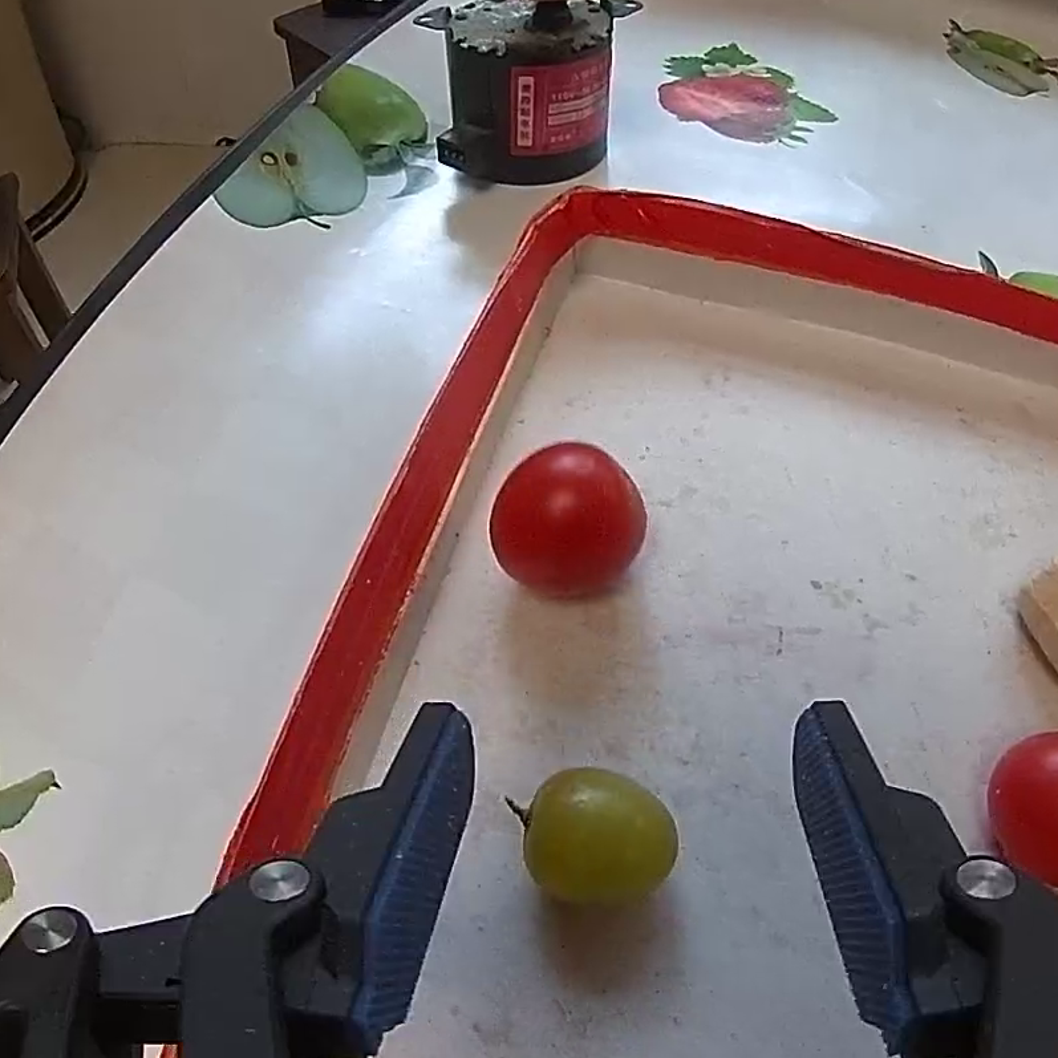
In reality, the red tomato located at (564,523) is 1.3 inches wide.
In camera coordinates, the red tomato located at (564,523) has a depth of 6.4 inches.
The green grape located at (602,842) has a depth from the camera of 5.2 inches.
